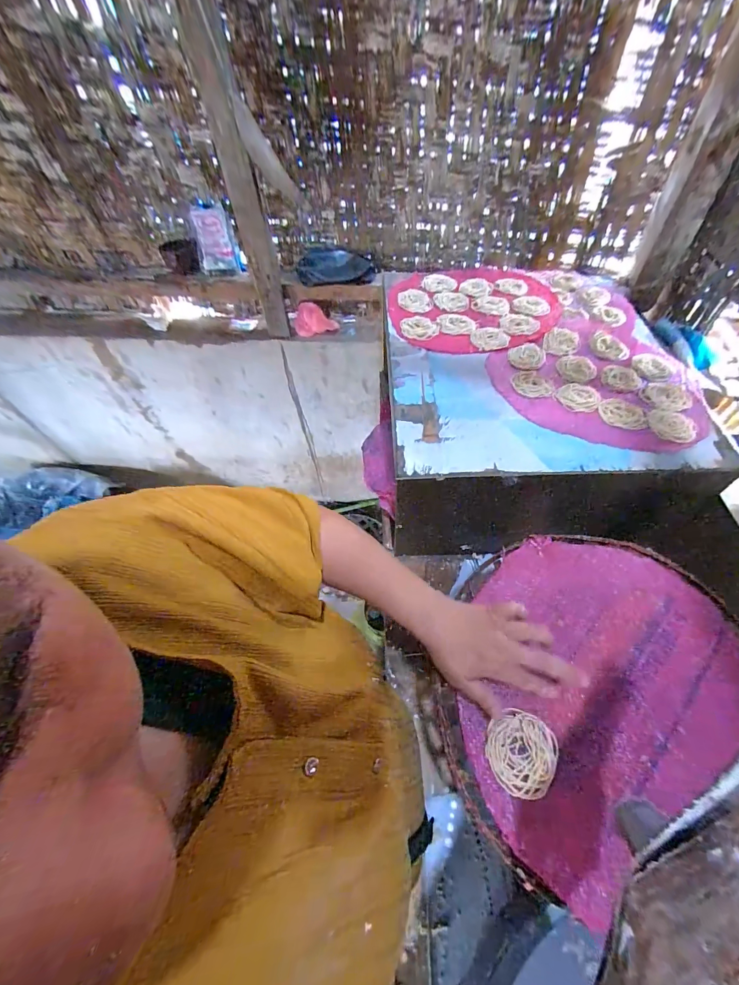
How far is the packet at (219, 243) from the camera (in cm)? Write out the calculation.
Endpoints: (207, 205), (224, 274)
True size ≈ 18.2 cm
Size in pixels = √((224 - 207)² + (274 - 205)²) = 71 px
Focal length ≈ 360 px
Distance = focal length × true size / size in pixels = 360 × 18.2 / 71 = 92.3 cm
